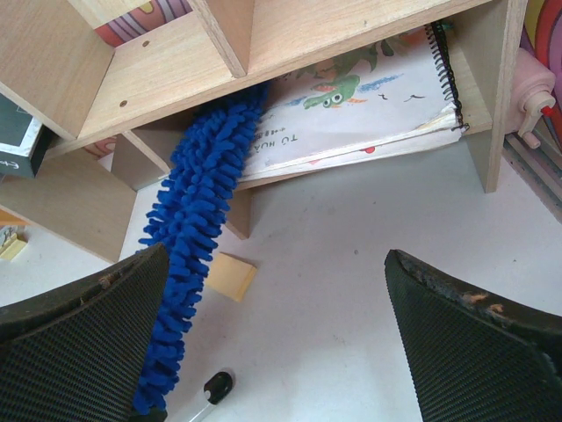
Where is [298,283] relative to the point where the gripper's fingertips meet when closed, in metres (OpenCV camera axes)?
(0.024, 0.070, 0.294)

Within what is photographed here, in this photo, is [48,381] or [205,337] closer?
[48,381]

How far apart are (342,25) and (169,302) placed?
25.4 centimetres

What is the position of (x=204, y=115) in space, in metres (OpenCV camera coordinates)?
(-0.082, -0.107, 0.374)

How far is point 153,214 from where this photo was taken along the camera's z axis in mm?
349

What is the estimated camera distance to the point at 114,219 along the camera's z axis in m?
0.607

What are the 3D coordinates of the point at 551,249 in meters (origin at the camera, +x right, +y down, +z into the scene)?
(0.276, 0.035, 0.350)

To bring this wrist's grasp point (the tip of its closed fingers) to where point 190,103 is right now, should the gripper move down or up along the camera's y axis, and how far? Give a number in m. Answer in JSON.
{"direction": "up", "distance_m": 0.112}

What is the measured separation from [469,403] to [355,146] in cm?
27.7

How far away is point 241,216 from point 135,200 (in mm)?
271

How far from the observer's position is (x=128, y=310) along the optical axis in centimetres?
11.1

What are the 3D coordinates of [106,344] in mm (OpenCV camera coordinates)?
(-49, 37, 98)

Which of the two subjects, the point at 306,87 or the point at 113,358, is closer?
the point at 113,358

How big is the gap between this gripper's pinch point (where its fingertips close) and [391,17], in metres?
0.192

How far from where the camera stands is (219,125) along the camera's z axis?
1.184 feet

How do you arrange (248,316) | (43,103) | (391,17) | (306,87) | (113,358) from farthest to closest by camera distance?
(248,316) → (306,87) → (43,103) → (391,17) → (113,358)

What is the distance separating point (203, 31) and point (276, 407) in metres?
0.400

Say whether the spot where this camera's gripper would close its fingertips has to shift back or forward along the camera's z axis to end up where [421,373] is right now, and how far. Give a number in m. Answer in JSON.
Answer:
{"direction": "back", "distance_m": 0.037}

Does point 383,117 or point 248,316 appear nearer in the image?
point 383,117

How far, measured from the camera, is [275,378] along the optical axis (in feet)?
1.300

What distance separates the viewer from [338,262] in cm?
43.6

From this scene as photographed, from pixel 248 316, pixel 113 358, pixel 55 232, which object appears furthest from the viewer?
pixel 55 232

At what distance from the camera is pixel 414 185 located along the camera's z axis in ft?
1.460

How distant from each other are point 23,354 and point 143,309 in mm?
57

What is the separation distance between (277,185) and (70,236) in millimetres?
322

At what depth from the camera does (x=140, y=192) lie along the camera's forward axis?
0.666 metres

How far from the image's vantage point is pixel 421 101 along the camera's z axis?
1.063ft
